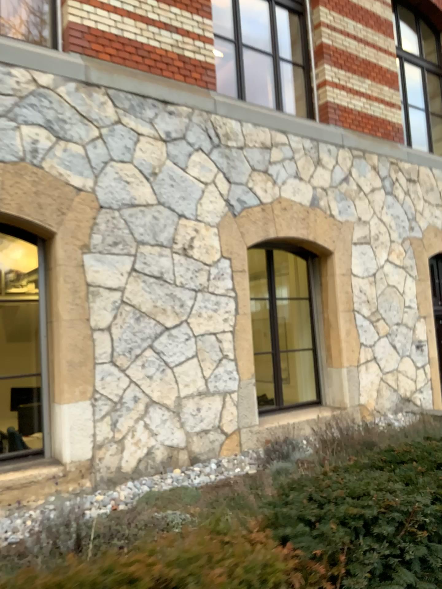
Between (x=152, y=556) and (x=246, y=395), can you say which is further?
(x=246, y=395)

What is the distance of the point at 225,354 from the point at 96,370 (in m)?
1.30

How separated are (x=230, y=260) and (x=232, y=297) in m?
0.37

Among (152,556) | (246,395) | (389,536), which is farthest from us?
(246,395)

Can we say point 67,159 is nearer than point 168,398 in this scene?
Yes

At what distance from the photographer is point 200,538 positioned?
1.37 metres

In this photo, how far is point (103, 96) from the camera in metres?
4.34

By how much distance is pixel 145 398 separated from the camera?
427cm

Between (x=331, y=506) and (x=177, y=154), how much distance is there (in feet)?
12.8

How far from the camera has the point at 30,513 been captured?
3.02 m

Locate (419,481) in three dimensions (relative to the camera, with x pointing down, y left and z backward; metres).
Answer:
(0.60, -0.62, -1.54)

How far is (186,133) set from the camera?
483 cm

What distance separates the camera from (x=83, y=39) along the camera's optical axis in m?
4.36

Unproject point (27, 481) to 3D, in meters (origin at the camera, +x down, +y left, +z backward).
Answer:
(1.43, 1.43, -3.66)

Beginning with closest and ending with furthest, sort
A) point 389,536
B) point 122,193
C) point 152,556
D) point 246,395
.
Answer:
1. point 152,556
2. point 389,536
3. point 122,193
4. point 246,395

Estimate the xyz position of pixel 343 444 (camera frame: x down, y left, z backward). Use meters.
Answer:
(1.25, -0.99, -3.96)

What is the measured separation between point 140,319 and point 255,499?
2.96 meters

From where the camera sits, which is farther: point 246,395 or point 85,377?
point 246,395

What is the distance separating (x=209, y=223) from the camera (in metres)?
4.88

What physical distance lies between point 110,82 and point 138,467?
3.35 m

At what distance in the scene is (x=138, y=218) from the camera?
441cm

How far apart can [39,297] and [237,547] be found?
3340 mm

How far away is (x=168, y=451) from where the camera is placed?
4.31 metres
